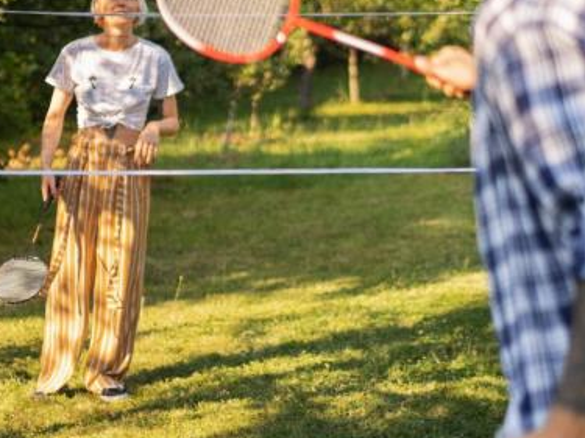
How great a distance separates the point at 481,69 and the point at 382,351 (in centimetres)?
642

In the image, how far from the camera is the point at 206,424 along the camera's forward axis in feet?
22.3

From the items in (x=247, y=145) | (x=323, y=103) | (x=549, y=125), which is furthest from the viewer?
(x=323, y=103)

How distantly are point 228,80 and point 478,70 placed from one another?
16.7 metres

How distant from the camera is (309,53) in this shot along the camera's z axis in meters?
24.5

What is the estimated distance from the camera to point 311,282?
441 inches

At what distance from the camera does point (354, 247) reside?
13114mm

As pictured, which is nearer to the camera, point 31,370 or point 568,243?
point 568,243

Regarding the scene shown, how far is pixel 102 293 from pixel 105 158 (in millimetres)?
730

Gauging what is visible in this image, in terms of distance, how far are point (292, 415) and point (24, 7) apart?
296 inches

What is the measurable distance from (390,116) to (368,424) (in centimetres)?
2161

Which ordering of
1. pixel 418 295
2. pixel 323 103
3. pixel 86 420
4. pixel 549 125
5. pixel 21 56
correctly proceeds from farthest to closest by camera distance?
pixel 323 103 → pixel 21 56 → pixel 418 295 → pixel 86 420 → pixel 549 125

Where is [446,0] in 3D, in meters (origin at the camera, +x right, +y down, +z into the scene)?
(2.50, -3.53, 22.90)

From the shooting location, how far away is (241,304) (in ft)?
33.5

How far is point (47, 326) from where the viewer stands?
7500 millimetres

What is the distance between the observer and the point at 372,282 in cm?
1122

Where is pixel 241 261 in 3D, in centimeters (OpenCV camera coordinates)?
(-45, 37, 1233)

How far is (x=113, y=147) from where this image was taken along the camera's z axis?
24.3 feet

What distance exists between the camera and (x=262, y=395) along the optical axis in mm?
7400

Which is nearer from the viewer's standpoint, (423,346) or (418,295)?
(423,346)

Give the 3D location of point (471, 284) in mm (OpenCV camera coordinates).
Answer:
(1379, 502, 10995)

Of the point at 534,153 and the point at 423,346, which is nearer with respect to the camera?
the point at 534,153

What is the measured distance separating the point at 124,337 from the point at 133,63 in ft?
4.69
